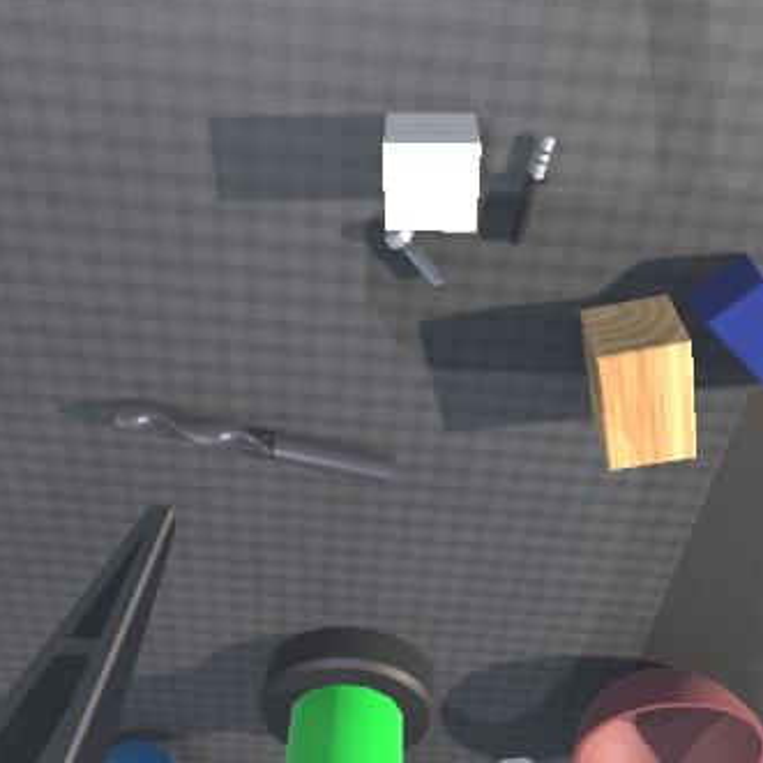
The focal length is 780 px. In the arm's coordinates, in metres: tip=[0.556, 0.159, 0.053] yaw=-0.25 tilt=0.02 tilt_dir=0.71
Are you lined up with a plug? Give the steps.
Plug: pixel (531, 194)
Where the gripper would land: (447, 192)
Gap right in the image ~ 0.027 m
Gap up in the image ~ -0.010 m
Image right, in the arm's axes = (cos(yaw), sin(yaw)) = (cos(-0.25), sin(-0.25)) = (0.969, -0.247)
Image up, in the arm's axes = (-sin(yaw), cos(yaw)) = (0.247, 0.969)
Move = gap right * image right + gap up * image up = 0.027 * (0.969, -0.247) + (-0.010) * (0.247, 0.969) = (0.024, -0.016) m
New position = tip + move = (0.556, 0.159) + (0.024, -0.016) = (0.580, 0.143) m
Distance to move = sqrt(0.024**2 + (-0.016)**2) = 0.029 m
Lined up (within 0.02 m)? 0.029 >= 0.02, so no
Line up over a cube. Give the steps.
Cube: pixel (432, 171)
Where the gripper would land: (447, 192)
Gap right in the image ~ -0.005 m
Gap up in the image ~ 0.006 m
Image right, in the arm's axes = (cos(yaw), sin(yaw)) = (cos(-0.25), sin(-0.25)) = (0.969, -0.247)
Image up, in the arm's axes = (-sin(yaw), cos(yaw)) = (0.247, 0.969)
Move = gap right * image right + gap up * image up = -0.005 * (0.969, -0.247) + 0.006 * (0.247, 0.969) = (-0.003, 0.007) m
New position = tip + move = (0.556, 0.159) + (-0.003, 0.007) = (0.553, 0.166) m
Distance to move = sqrt((-0.003)**2 + 0.007**2) = 0.008 m
Lined up already (within 0.02 m)? 0.008 < 0.02, so yes
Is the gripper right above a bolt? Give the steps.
Bolt: pixel (413, 254)
Where the gripper would land: (447, 192)
Gap right in the image ~ -0.010 m
Gap up in the image ~ -0.031 m
Image right, in the arm's axes = (cos(yaw), sin(yaw)) = (cos(-0.25), sin(-0.25)) = (0.969, -0.247)
Image up, in the arm's axes = (-sin(yaw), cos(yaw)) = (0.247, 0.969)
Move = gap right * image right + gap up * image up = -0.010 * (0.969, -0.247) + (-0.031) * (0.247, 0.969) = (-0.017, -0.028) m
New position = tip + move = (0.556, 0.159) + (-0.017, -0.028) = (0.539, 0.131) m
Distance to move = sqrt((-0.017)**2 + (-0.028)**2) = 0.033 m
Lined up (within 0.02 m)? 0.033 >= 0.02, so no
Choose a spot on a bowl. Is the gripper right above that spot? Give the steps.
Bowl: pixel (669, 727)
Where the gripper would land: (447, 192)
Gap right in the image ~ 0.130 m
Gap up in the image ~ -0.316 m
Image right, in the arm's axes = (cos(yaw), sin(yaw)) = (cos(-0.25), sin(-0.25)) = (0.969, -0.247)
Image up, in the arm's axes = (-sin(yaw), cos(yaw)) = (0.247, 0.969)
Move = gap right * image right + gap up * image up = 0.130 * (0.969, -0.247) + (-0.316) * (0.247, 0.969) = (0.048, -0.338) m
New position = tip + move = (0.556, 0.159) + (0.048, -0.338) = (0.604, -0.179) m
Distance to move = sqrt(0.048**2 + (-0.338)**2) = 0.341 m
Lined up (within 0.02 m)? 0.341 >= 0.02, so no
